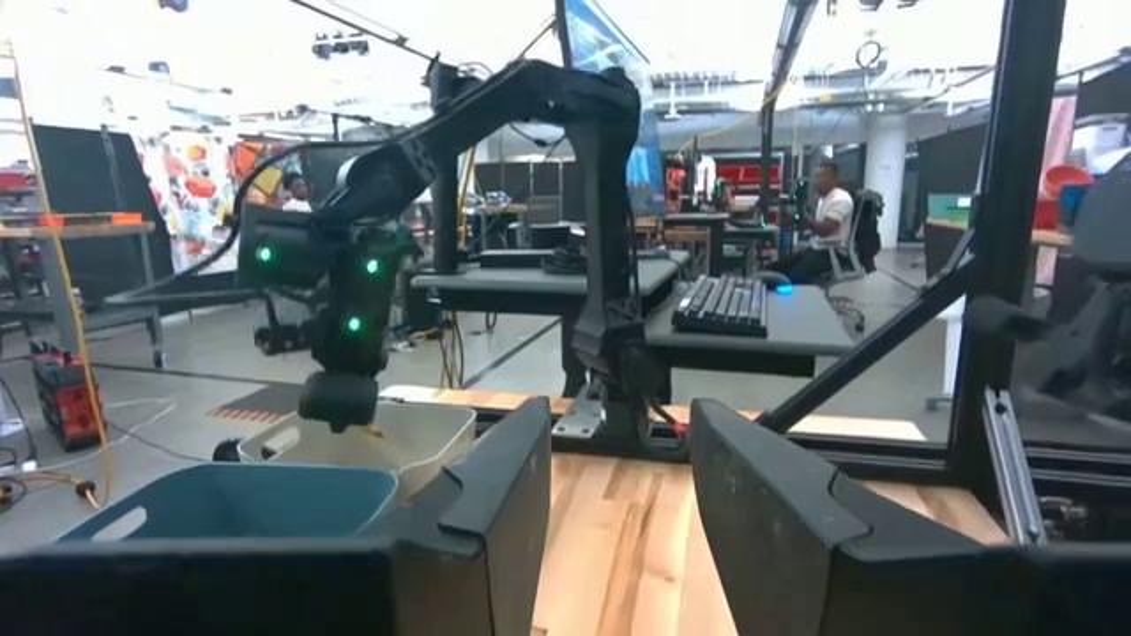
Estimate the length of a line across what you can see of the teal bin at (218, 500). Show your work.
Physical size ≈ 20.2 cm
Opposite edges: (117, 502), (392, 499)
Apparent size = sqrt((392 - 117)^2 + (502 - 499)^2) = 275 px
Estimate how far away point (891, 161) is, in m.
4.74
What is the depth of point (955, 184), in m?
4.19
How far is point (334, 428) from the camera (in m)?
0.50
